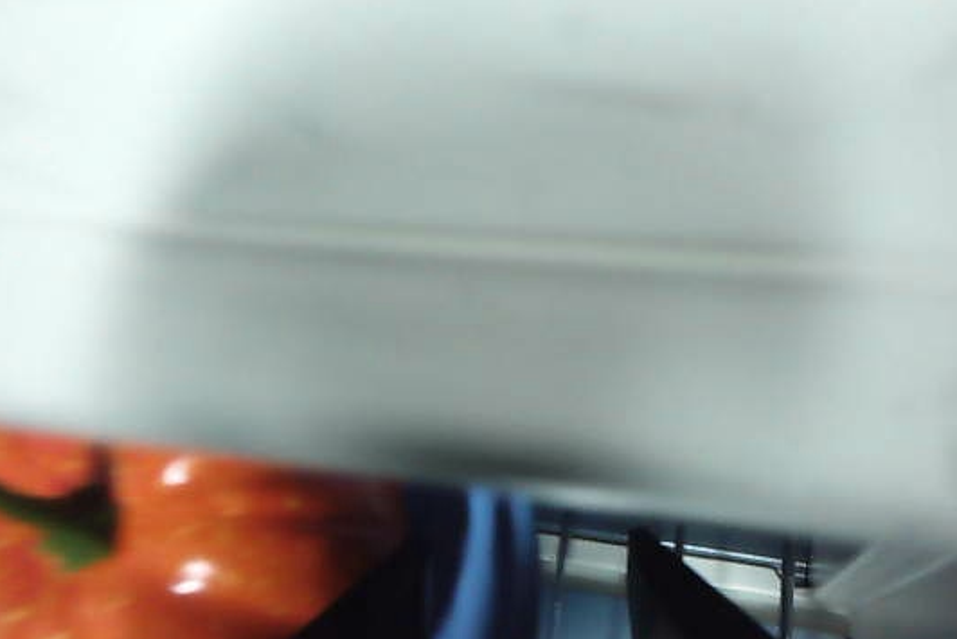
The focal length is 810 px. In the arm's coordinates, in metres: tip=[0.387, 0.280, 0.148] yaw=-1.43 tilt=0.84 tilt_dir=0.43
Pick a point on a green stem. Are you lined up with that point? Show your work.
Green stem: at (76, 521)
Going straight down, the gripper lands at: (531, 559)
Offset right in the picture ~ -0.054 m
Offset up in the picture ~ 0.002 m
Picture right, in the arm's axes = (cos(yaw), sin(yaw)) = (cos(-1.43), sin(-1.43)) = (0.140, -0.990)
Picture up, in the arm's axes = (-sin(yaw), cos(yaw)) = (0.990, 0.140)
Move = offset right * picture right + offset up * picture up = -0.054 * (0.140, -0.990) + 0.002 * (0.990, 0.140) = (-0.006, 0.054) m
Goal = tip + move = (0.387, 0.280) + (-0.006, 0.054) = (0.381, 0.334) m
Distance to move = sqrt((-0.006)**2 + 0.054**2) = 0.054 m
Lined up (within 0.02 m)? 0.054 >= 0.02, so no
